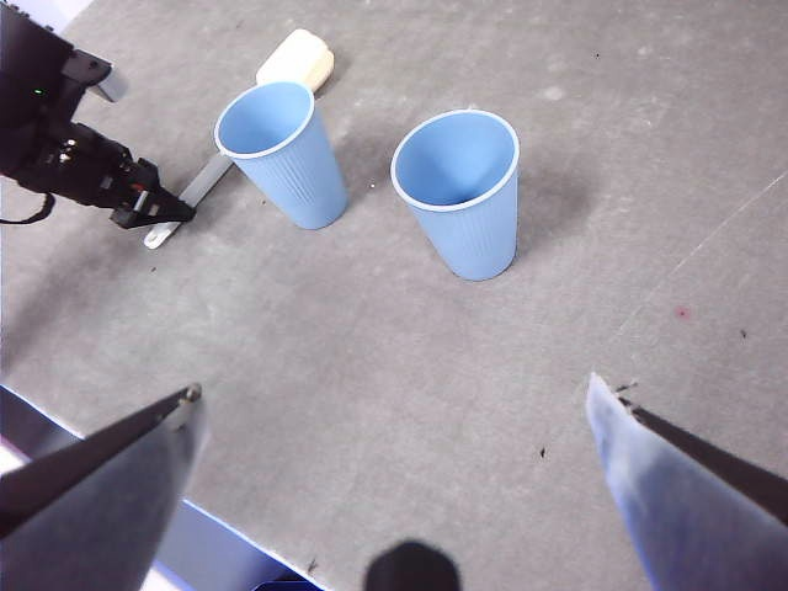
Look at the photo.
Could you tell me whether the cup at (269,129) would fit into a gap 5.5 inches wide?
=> Yes
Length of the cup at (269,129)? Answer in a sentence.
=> I'd guess 4.7 inches.
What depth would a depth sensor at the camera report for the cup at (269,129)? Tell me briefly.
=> Looks like 18.3 inches.
